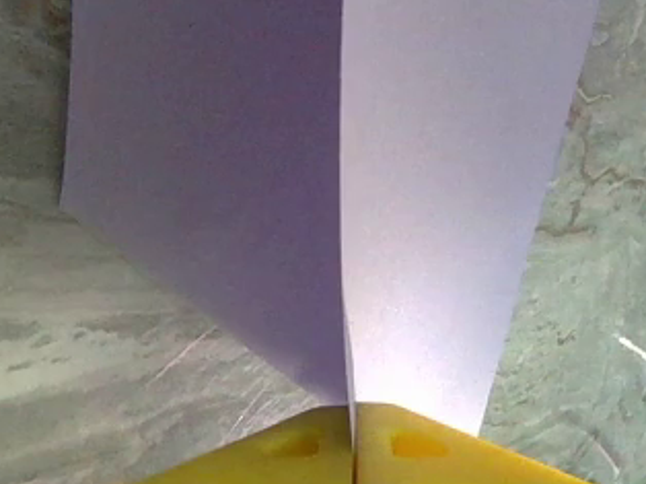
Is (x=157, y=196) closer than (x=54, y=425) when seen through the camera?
Yes

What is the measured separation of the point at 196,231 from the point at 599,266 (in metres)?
0.175

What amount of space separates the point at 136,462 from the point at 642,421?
0.925 ft

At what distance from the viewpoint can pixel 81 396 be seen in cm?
11.9

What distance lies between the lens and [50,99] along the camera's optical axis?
91 millimetres

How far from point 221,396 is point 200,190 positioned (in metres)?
0.065

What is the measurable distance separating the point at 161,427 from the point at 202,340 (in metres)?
0.016

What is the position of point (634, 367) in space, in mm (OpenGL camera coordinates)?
(118, -47, -309)

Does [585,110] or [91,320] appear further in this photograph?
[585,110]

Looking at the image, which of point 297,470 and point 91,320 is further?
point 91,320

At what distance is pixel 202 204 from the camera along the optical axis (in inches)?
3.37

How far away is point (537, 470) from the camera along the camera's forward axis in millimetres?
75

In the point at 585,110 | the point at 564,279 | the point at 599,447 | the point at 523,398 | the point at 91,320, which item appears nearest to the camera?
the point at 91,320

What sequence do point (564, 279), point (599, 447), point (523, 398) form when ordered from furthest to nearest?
point (599, 447), point (523, 398), point (564, 279)

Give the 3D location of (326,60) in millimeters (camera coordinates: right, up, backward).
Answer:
(0, 16, -71)

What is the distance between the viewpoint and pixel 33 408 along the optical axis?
114 millimetres

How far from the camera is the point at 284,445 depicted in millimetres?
83

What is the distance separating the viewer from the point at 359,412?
0.088 meters

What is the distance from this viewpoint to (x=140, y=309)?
118mm

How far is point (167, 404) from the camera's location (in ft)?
0.436

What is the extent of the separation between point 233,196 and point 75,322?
1.59 inches

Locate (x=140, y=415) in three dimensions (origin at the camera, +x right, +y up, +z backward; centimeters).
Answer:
(-2.8, -2.6, -13.0)

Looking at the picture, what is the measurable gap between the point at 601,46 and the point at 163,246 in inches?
4.76
